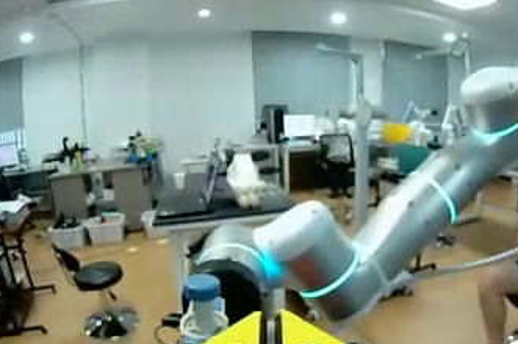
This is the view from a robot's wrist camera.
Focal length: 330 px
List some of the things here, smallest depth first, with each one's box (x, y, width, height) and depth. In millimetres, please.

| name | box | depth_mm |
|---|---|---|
| laptop | [156, 150, 68, 67] | 1688 |
| computer monitor | [200, 150, 22, 56] | 1768 |
| black office chair | [53, 247, 86, 94] | 1802 |
| white plastic bin | [47, 224, 39, 26] | 2874 |
| white plastic bin | [85, 213, 40, 32] | 3047 |
| black office chair | [319, 133, 36, 66] | 4208 |
| computer monitor | [283, 114, 32, 25] | 5092 |

